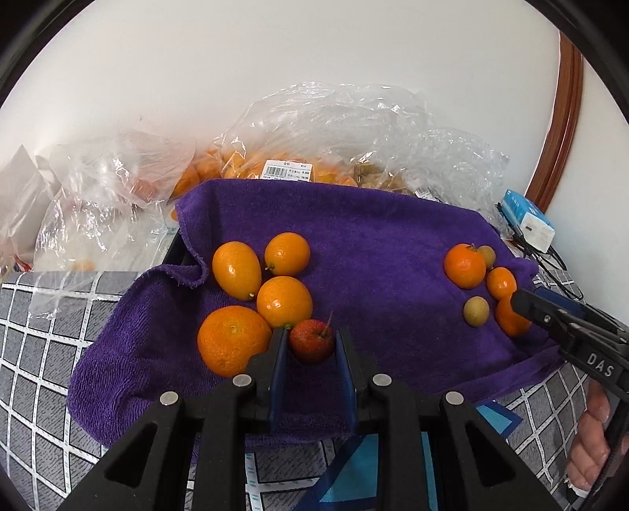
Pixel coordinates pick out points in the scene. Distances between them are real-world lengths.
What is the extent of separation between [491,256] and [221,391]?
10.74 inches

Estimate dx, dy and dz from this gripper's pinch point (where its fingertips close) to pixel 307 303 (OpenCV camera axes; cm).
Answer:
(-0.2, -1.7, 0.6)

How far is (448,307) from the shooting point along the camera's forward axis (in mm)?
177

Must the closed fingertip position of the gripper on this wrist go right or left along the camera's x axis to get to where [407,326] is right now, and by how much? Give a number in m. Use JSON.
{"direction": "right", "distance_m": 0.069}

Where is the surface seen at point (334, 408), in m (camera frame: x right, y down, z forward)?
(0.013, 0.072, 0.114)

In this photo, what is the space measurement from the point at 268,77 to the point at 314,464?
416mm

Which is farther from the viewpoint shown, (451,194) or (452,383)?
(451,194)

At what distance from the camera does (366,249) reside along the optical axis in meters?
0.214

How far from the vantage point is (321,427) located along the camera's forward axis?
0.082 meters

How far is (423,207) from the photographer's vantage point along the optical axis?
9.64 inches

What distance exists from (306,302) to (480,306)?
5.55 inches

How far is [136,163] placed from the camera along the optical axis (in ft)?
0.598

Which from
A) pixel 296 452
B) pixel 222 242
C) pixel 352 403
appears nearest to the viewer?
pixel 352 403

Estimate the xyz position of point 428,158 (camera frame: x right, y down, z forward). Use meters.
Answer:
(0.171, -0.165, 0.293)

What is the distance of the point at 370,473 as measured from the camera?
0.092 metres

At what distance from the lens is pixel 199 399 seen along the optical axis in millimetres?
69

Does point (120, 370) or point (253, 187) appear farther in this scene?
point (253, 187)

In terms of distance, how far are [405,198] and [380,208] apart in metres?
0.033

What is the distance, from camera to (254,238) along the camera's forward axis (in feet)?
0.656

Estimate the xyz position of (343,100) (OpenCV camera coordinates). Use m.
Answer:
(0.039, -0.205, 0.232)

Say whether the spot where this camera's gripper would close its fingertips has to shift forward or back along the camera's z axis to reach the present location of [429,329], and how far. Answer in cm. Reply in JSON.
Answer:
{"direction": "forward", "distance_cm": 2.9}

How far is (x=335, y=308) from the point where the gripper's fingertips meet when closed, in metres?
0.038

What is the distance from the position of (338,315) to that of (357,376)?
0.255 ft

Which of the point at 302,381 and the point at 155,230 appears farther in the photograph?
the point at 155,230

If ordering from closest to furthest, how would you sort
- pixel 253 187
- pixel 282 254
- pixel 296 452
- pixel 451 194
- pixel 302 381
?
pixel 296 452, pixel 302 381, pixel 282 254, pixel 253 187, pixel 451 194

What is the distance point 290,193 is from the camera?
22.1cm
